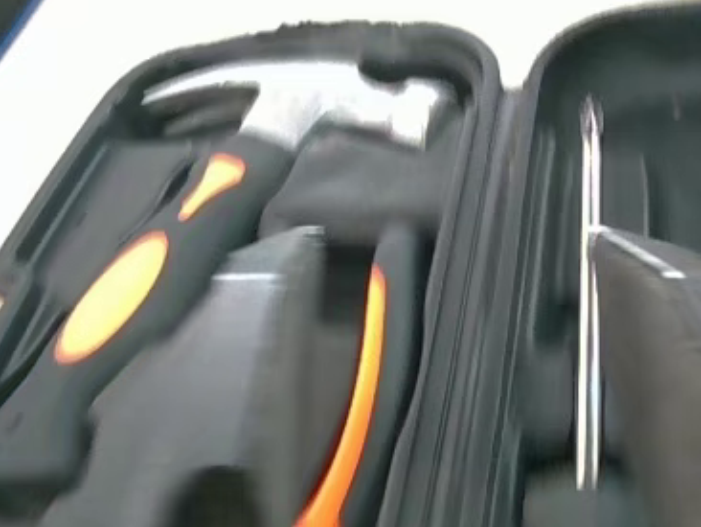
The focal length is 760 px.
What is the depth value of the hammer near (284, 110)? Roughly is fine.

0.24 m from the camera.

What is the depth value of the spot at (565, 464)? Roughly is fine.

0.15 m from the camera.

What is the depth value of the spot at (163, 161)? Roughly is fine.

0.24 m from the camera.

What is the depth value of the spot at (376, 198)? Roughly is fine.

0.20 m from the camera.

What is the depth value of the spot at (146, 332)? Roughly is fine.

0.20 m from the camera.

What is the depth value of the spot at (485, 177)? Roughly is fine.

0.19 m from the camera.

